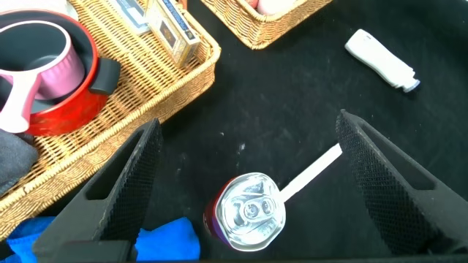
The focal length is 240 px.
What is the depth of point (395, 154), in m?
0.088
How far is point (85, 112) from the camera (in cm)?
28.7
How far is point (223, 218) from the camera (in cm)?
16.7
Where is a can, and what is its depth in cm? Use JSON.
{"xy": [244, 215], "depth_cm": 16.8}
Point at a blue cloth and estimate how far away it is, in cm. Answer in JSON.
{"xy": [170, 243], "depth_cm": 24.5}
